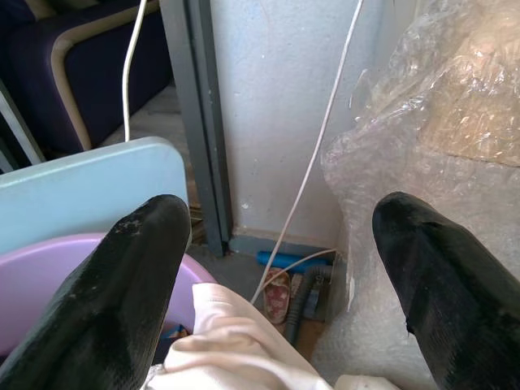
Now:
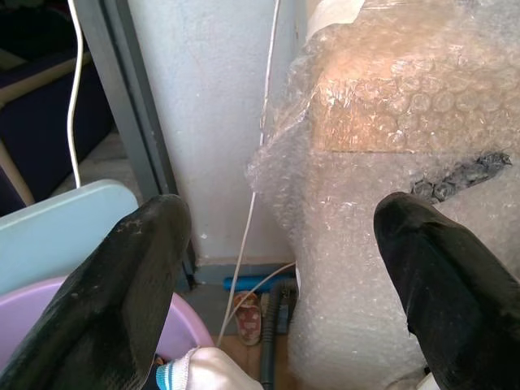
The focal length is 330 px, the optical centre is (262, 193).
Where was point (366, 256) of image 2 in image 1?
hidden
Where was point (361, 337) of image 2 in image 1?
[419, 377]
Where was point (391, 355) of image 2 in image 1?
out of view
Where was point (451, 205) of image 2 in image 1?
out of view
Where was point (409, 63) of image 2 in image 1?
out of view
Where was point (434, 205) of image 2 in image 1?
out of view
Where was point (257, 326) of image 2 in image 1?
[284, 306]
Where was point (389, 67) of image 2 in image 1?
out of view
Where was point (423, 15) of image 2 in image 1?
out of view
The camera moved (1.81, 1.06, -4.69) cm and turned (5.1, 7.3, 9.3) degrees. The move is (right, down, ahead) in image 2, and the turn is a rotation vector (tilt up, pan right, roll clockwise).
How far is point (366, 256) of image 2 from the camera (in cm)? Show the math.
In image 1: hidden, so can't triangulate
Depth by eye ≈ 22.8 cm
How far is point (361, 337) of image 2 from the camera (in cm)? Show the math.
In image 1: (419, 377)
Lens distortion: small
Without the rotation = (419, 377) rotated by (-5.1, -7.3, -9.3) degrees = (406, 380)
Shift in x = 406 - 361 = 45 px
Pixels from centre = 406 - 262 = 144 px
Depth = (focal length * move right - pixels from centre * move ahead) / shift = (330 * 1.81 - 144 * (-4.69)) / 45 = (597.3 - (-675.36)) / 45 = 1272.66 / 45 = 28.3 cm
